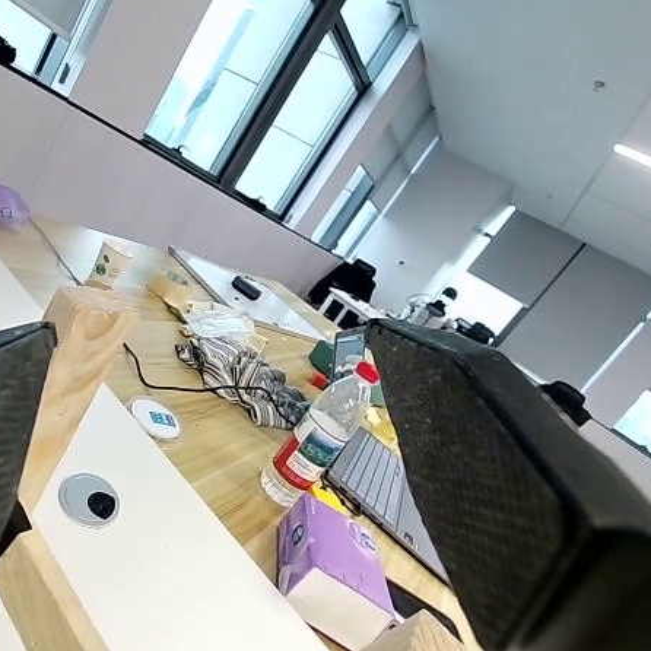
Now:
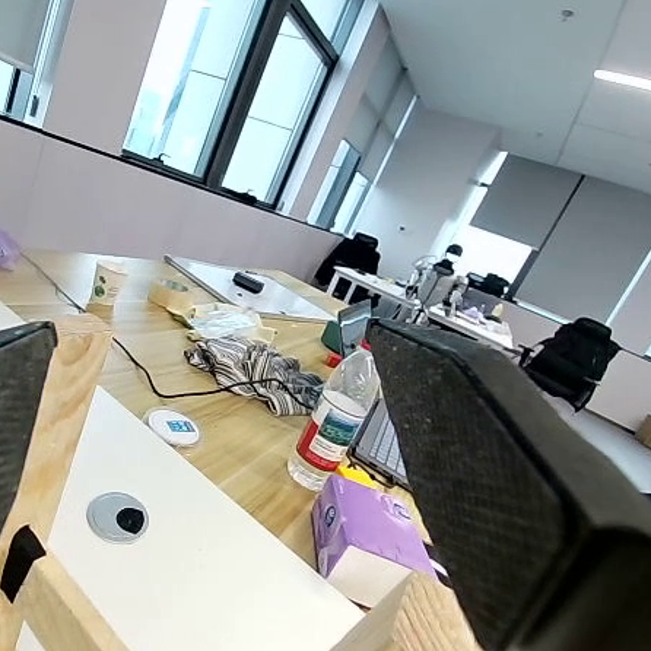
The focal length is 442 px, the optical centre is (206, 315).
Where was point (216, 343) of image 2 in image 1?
[208, 342]
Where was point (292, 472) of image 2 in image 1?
[264, 483]
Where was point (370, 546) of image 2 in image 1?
[333, 571]
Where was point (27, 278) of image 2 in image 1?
[31, 243]
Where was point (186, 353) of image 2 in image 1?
[177, 347]
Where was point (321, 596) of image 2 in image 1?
[279, 614]
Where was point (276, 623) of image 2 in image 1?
[231, 633]
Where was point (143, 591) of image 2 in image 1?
[105, 579]
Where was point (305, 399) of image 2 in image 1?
[287, 413]
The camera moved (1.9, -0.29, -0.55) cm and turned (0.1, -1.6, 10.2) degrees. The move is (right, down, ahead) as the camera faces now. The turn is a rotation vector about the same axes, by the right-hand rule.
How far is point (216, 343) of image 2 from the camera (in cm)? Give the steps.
Same point in image 1: (208, 342)
Lens distortion: small
Corrected for the turn = (208, 342) rotated by (-0.1, 1.6, -10.2) degrees = (225, 341)
Disparity in x = 225 - 216 = 9 px, too small to triangulate
Depth ~ 88.1 cm
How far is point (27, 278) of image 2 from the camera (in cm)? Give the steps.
Same point in image 1: (31, 243)
Lens distortion: small
Corrected for the turn = (31, 243) rotated by (-0.1, 1.6, -10.2) degrees = (35, 275)
Disparity in x = 35 - 27 = 8 px, too small to triangulate
Depth ~ 95.8 cm
